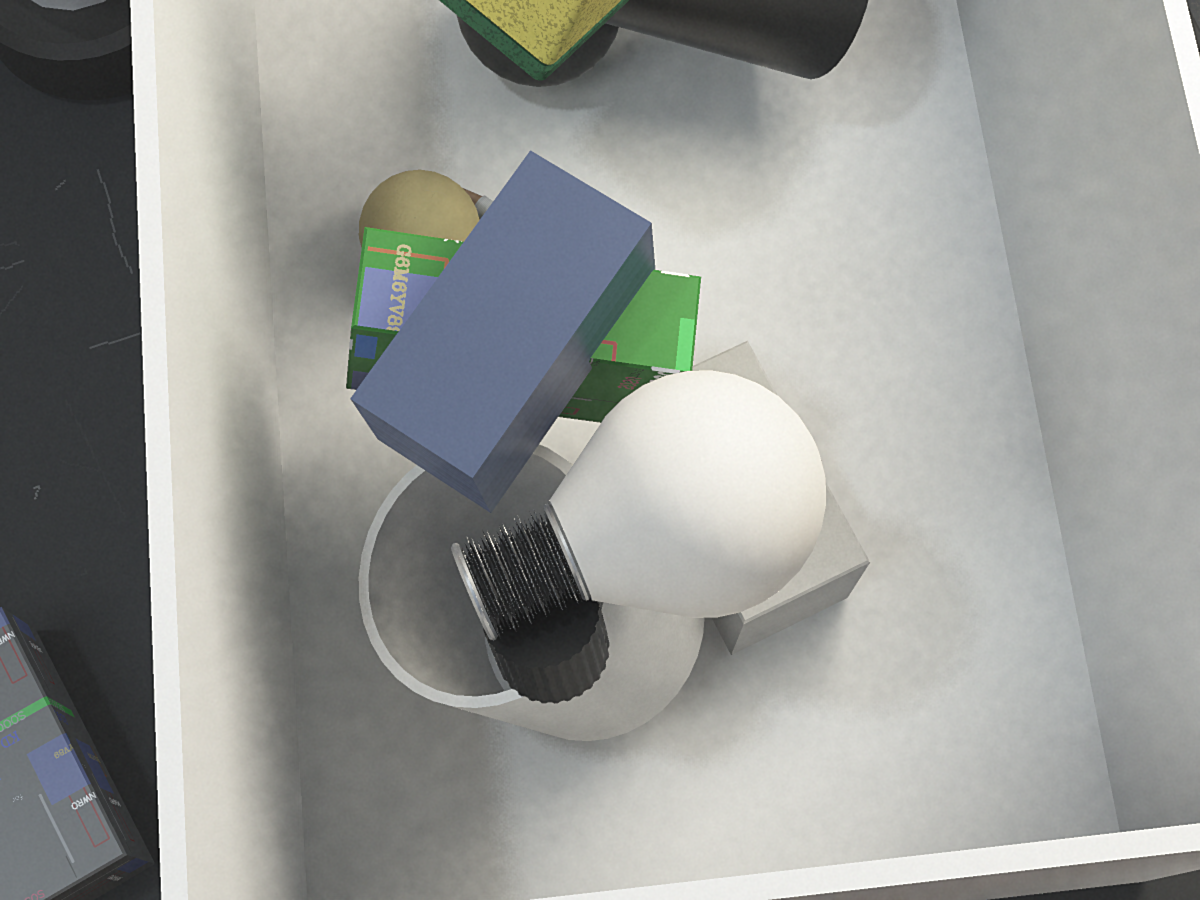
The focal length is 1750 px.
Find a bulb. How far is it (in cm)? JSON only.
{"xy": [666, 509], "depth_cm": 39.2}
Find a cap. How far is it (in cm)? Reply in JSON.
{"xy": [553, 650], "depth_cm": 42.0}
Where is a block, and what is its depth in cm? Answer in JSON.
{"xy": [507, 331], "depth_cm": 41.9}
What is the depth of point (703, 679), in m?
0.550
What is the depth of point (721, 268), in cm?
59.3
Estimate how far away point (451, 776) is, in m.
0.541
